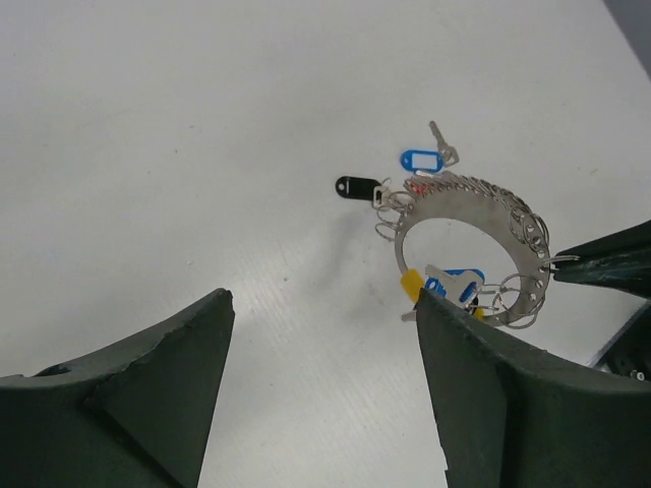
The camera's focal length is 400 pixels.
How far are the gripper fingertips from the blue tag @ (428,160) in centimetres? Answer in JSON.
=> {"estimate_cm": 31.1}
